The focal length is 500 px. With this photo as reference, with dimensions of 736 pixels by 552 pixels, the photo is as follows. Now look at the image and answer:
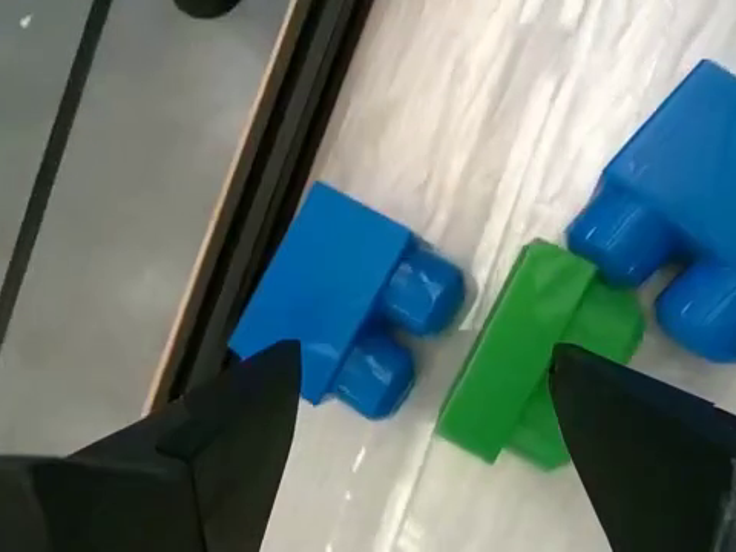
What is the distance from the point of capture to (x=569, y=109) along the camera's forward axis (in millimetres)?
168

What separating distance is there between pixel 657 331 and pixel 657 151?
0.058m

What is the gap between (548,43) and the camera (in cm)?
17.2

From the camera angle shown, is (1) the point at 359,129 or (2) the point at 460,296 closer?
(2) the point at 460,296

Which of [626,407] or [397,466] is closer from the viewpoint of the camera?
[626,407]

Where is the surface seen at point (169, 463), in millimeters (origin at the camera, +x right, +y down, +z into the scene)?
(-24, 22, 58)

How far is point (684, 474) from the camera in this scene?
0.211ft

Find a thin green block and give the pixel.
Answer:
[531,353]

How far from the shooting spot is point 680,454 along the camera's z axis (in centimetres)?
6.5

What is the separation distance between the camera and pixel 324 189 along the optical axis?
15.9 cm

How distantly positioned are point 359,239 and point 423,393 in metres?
0.062

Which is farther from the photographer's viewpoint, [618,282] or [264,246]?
[264,246]

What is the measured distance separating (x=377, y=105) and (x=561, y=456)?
136 millimetres

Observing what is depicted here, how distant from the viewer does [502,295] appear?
0.465 feet

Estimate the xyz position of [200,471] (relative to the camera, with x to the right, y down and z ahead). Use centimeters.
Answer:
(-2.1, 2.5, 6.2)

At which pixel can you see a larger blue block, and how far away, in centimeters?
[730,193], 12.4 centimeters

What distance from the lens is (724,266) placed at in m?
0.126

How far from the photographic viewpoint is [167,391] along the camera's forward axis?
0.196 m

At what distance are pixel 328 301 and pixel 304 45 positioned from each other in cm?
9.9
